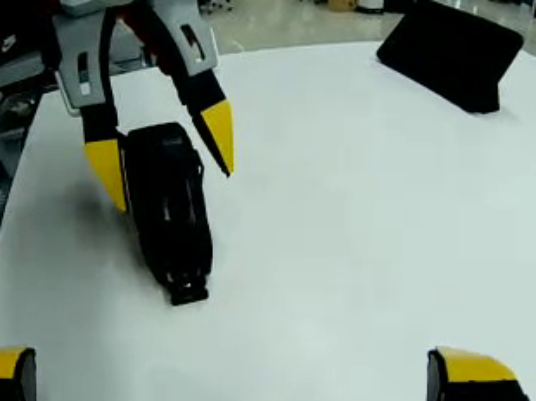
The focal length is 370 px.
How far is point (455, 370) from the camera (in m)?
0.079
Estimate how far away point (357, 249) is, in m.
0.247
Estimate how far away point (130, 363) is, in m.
0.189
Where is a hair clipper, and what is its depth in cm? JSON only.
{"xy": [168, 211], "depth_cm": 20.8}
